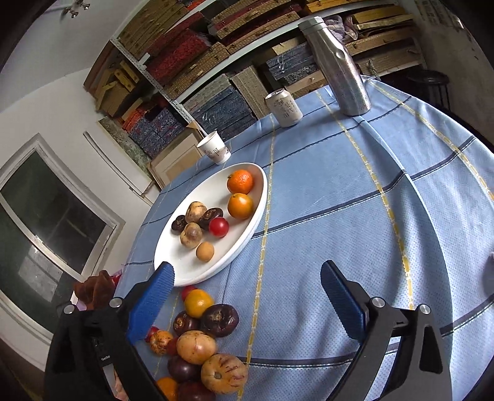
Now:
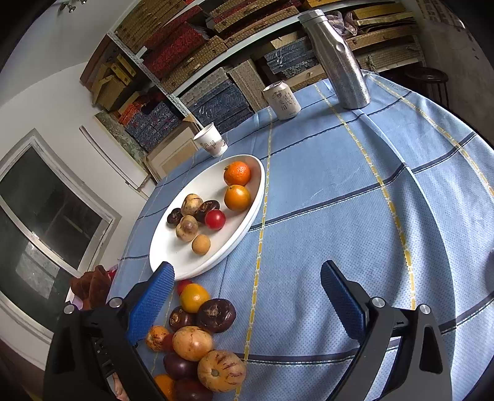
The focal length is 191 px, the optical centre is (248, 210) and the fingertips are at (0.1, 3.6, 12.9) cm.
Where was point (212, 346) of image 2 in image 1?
[215, 350]
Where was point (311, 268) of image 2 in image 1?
[311, 275]
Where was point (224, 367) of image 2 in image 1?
[227, 370]
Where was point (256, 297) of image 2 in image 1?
[258, 302]
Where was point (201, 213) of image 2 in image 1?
[205, 220]
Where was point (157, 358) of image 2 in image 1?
[161, 362]
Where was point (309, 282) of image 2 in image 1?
[310, 288]
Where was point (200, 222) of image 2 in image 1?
[204, 229]
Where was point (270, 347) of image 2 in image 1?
[272, 350]
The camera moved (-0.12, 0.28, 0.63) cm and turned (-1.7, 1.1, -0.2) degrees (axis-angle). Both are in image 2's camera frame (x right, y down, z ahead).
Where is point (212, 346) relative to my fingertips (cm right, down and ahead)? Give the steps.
Match in image 1: (215, 350)
Lens distortion: too large to triangulate
Estimated depth ≈ 15.8 cm
Right of the camera ≈ -3.7 cm
Down from the camera ≈ 14.1 cm
From the fingertips = (right, down, depth) − fingertips = (-3.7, 14.1, 15.8) − (0.1, 3.6, 12.9) = (-3.8, 10.5, 2.9) cm
Between the fingers? no
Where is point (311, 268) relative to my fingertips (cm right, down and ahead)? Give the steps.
Match in image 1: (311, 275)
Lens distortion: small
Corrected for the turn = (311, 275) rotated by (1.7, -1.1, 0.2) degrees = (306, 269)
Disparity in x = 306 − 311 = -5 px, too small to triangulate
Estimated depth ≈ 17.1 cm
Right of the camera ≈ 6.1 cm
Down from the camera ≈ 5.6 cm
From the fingertips = (right, down, depth) − fingertips = (6.1, 5.6, 17.1) − (0.1, 3.6, 12.9) = (6.0, 2.0, 4.2) cm
Between the fingers? no
